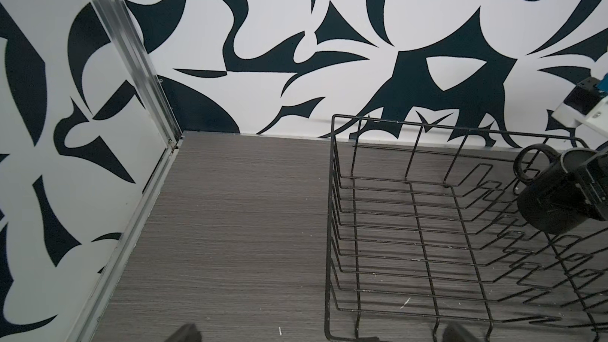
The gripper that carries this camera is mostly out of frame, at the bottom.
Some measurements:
In which lateral direction, left or right, does the black mug sit relative to the gripper? -> Right, I think.
Determine the axial distance between the fingertips and the black mug. (in m) -> Approximately 0.215 m.
so is the dish rack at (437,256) left of the tool tip or what -> No
